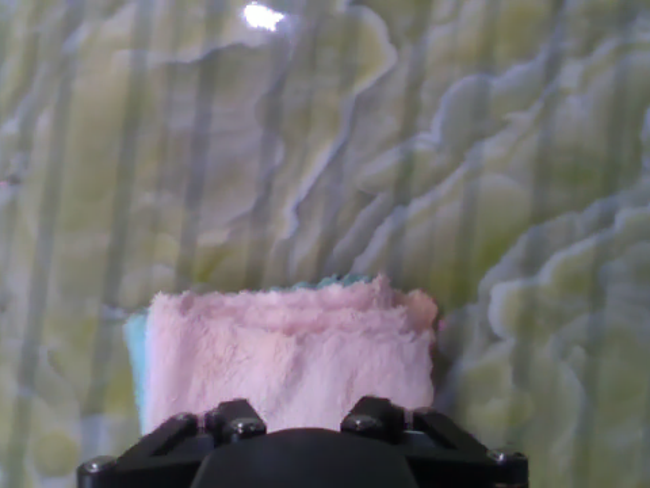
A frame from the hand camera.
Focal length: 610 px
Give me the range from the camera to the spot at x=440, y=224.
About 0.353 metres

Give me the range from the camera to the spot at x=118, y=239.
About 0.346 metres

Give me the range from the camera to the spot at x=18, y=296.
About 0.343 metres

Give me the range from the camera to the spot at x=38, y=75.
About 0.344 metres

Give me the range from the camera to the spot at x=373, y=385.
About 0.307 metres

